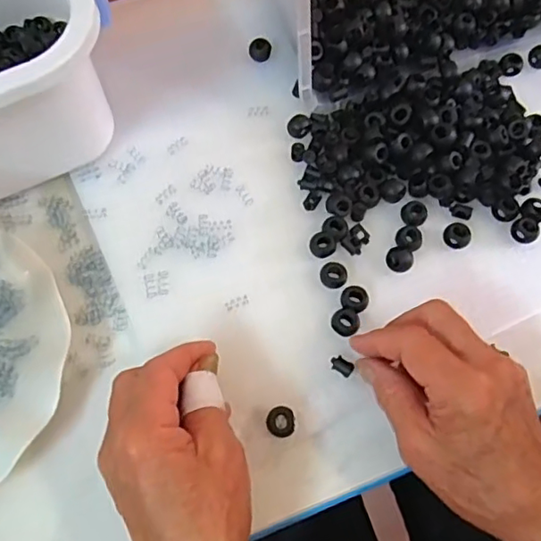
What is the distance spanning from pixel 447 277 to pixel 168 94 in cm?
24.9

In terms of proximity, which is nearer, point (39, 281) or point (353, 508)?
point (39, 281)

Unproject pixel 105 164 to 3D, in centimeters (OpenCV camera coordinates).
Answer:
(-12.2, -7.8, 41.7)

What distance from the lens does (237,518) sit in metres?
0.273

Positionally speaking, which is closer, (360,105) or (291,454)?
(291,454)

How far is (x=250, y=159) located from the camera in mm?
418

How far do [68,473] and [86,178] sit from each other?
20.4 cm

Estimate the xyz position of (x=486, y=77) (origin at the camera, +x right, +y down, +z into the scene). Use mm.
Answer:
(169, -151, 445)

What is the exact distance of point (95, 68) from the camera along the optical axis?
0.445 m

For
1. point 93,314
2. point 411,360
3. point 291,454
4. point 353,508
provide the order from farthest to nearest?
point 353,508 > point 93,314 > point 291,454 > point 411,360

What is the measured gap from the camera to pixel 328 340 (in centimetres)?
36.3

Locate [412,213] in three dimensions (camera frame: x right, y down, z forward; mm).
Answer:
(99, -40, 397)

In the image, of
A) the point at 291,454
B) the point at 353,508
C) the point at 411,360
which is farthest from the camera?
the point at 353,508

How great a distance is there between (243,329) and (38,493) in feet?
0.513

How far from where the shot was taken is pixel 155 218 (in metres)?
0.399

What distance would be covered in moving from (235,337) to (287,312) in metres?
0.037

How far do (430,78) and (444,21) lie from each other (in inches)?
1.77

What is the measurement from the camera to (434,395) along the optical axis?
0.291 m

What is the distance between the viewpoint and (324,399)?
356 millimetres

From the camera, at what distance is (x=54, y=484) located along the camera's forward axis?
0.343 m

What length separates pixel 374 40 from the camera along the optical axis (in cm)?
42.4

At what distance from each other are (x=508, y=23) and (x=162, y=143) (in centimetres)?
28.6

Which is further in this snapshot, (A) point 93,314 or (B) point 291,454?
(A) point 93,314
